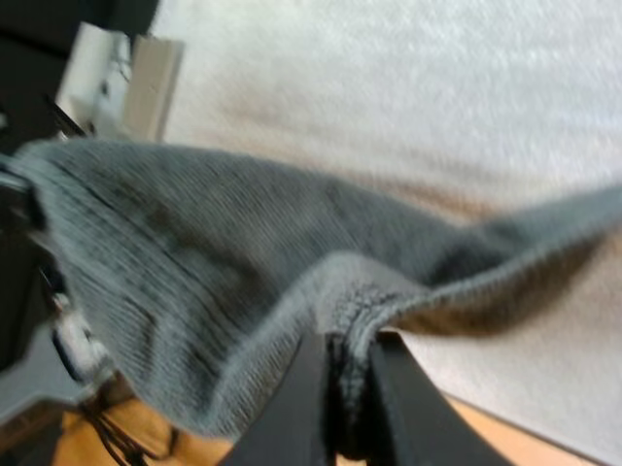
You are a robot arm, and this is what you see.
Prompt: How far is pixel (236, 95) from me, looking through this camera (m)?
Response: 0.624 m.

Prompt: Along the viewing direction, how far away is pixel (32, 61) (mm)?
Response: 1236 mm.

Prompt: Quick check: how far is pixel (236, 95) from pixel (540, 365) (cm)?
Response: 40.1 cm.

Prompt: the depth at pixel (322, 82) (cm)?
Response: 55.5 cm.

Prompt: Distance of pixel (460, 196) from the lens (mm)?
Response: 458 mm.

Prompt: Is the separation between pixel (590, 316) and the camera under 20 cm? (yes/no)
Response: No.

